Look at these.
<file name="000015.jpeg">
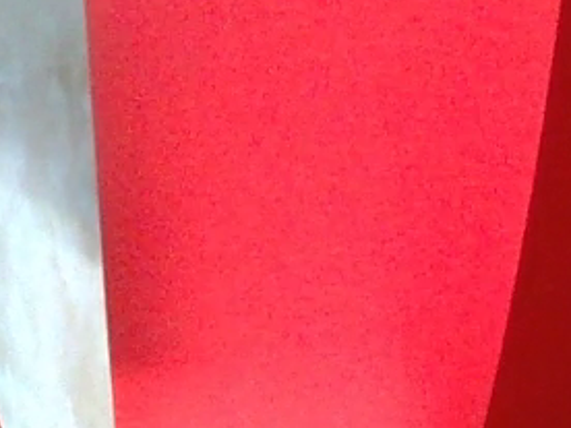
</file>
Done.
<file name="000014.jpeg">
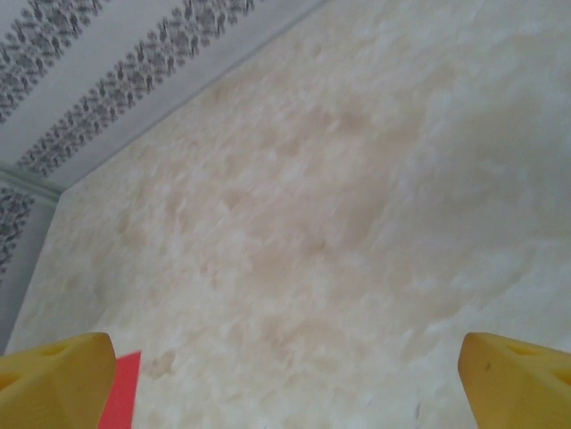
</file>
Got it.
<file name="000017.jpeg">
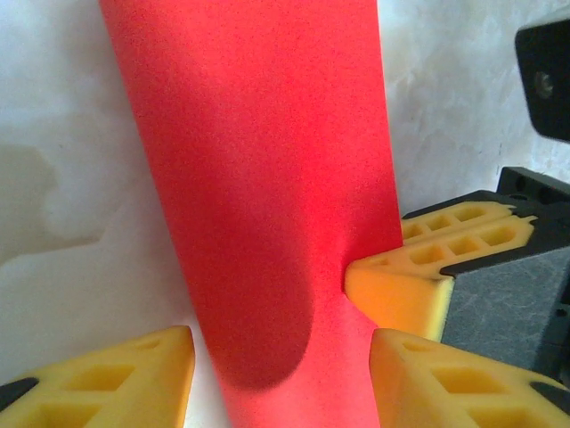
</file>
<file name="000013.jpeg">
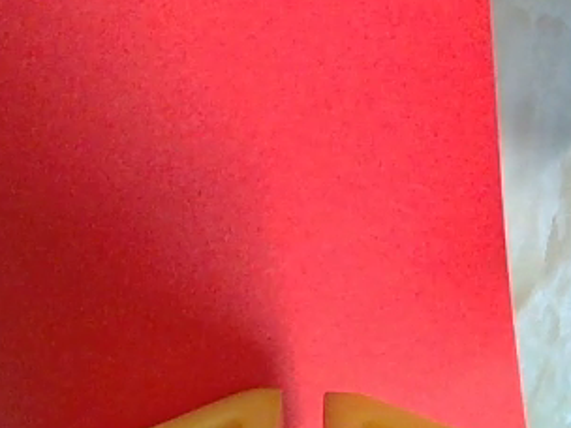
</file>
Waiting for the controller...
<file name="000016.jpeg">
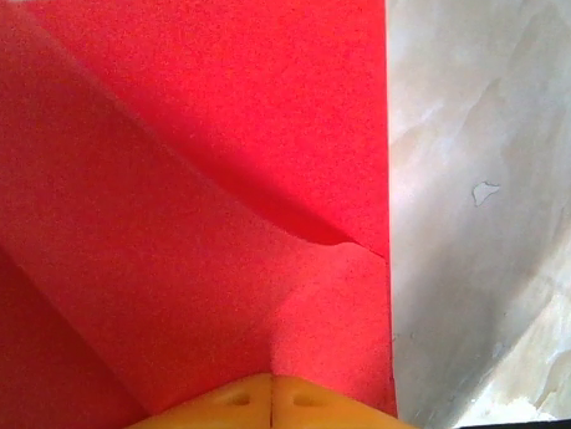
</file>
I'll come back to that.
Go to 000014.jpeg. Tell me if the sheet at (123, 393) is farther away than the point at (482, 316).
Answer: yep
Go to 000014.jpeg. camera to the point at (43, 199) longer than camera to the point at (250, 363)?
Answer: yep
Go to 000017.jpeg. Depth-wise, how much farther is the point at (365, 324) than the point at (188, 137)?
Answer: The point at (365, 324) is farther by 5.3cm.
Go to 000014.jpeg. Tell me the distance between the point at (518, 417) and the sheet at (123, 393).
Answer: Around 43.5cm, point to point.
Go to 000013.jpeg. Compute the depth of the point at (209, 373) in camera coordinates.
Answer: 9.2cm.
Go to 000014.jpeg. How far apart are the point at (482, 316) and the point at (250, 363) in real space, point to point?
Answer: I'd say 19.2cm.
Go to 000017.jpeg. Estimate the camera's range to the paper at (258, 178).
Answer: It's 10.0cm away.
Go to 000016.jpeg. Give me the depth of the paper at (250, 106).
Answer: 7.4cm or so.
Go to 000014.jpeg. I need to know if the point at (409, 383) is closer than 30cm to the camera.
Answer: yep
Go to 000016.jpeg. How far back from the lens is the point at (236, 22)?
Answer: About 6.8cm.
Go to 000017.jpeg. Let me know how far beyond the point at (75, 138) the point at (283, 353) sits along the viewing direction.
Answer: The point at (283, 353) is farther by 4.1cm.
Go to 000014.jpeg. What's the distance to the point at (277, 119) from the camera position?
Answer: It's 42.5cm away.
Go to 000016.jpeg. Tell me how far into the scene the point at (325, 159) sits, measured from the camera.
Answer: Estimated at 8.7cm.
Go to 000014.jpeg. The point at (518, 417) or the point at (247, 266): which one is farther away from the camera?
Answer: The point at (247, 266) is further.
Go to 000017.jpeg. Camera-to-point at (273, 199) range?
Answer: It's roughly 10.4cm from the lens.
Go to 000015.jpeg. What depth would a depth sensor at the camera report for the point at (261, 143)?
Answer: Its depth is about 13.4cm.
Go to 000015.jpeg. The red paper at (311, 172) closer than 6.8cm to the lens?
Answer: nope
